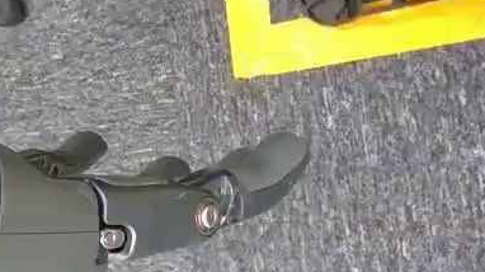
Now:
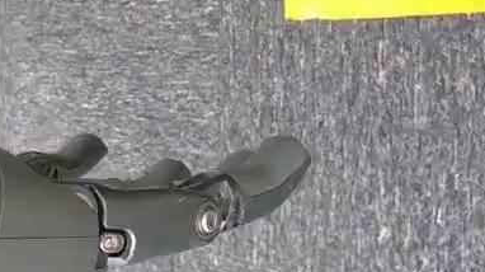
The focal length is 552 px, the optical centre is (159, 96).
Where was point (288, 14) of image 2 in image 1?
[237, 73]
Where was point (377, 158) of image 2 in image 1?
[338, 200]
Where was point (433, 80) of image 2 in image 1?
[377, 119]
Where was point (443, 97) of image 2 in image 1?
[389, 133]
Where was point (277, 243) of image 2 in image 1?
out of view
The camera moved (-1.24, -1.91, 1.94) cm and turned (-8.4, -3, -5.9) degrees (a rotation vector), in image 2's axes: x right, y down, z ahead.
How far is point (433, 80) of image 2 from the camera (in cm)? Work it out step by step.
Match in image 1: (377, 119)
Lens distortion: small
Corrected for the turn = (377, 119) rotated by (8.4, 3, 5.9) degrees = (412, 62)
Disparity in x = 412 - 433 = -21 px
Pixels from centre = 412 - 159 = 253 px
Depth = (focal length · move right - pixels from centre · move ahead) / disparity = (552 · (-1.24) - 253 · 1.94) / (-21) = (-684.48 - 490.82) / (-21) = -1175.3 / (-21) = 56.0 cm
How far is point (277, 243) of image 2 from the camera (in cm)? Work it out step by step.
Match in image 1: out of view, so can't triangulate
Depth ≈ 68.9 cm
